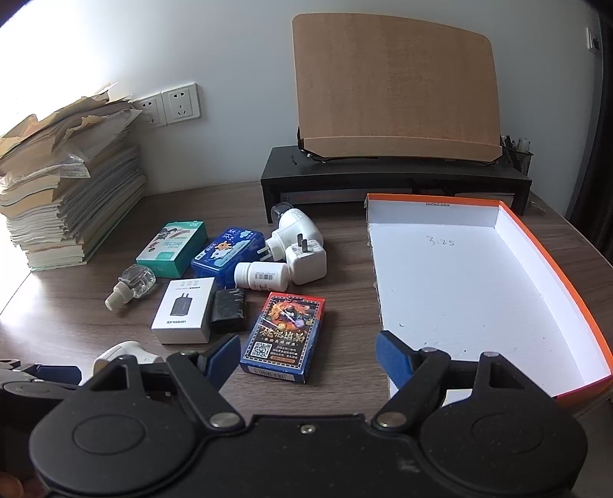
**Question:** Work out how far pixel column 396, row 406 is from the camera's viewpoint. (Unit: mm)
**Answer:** 60 millimeters.

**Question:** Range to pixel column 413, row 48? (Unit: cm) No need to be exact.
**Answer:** 36 centimeters.

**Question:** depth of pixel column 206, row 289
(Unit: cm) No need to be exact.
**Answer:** 29 centimeters.

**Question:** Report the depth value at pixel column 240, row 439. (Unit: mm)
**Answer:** 50 millimeters.

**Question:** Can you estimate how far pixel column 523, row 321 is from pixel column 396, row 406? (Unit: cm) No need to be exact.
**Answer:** 29 centimeters.

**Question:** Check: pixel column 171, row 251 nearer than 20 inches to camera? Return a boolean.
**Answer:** True

